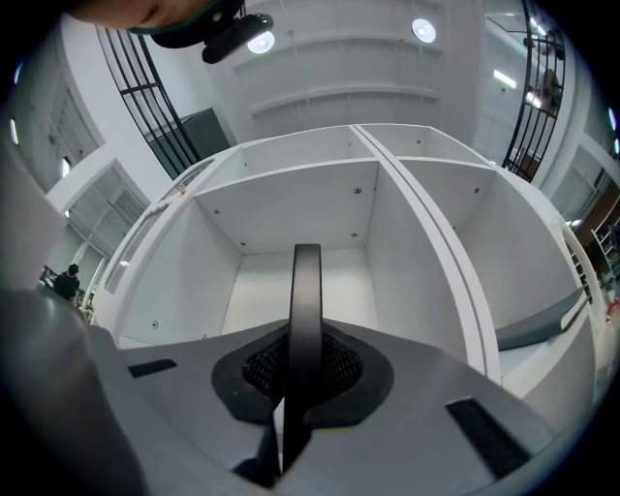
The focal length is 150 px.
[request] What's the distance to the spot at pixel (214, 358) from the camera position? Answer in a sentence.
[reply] The spot at pixel (214, 358) has a depth from the camera of 5 centimetres.
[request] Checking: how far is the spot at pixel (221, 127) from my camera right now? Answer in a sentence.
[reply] From the viewpoint of this photo, the spot at pixel (221, 127) is 244 centimetres away.
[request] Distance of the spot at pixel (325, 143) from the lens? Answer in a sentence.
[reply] The spot at pixel (325, 143) has a depth from the camera of 45 centimetres.
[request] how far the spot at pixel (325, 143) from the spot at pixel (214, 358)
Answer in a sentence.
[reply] The real-world distance between the spot at pixel (325, 143) and the spot at pixel (214, 358) is approximately 58 centimetres.
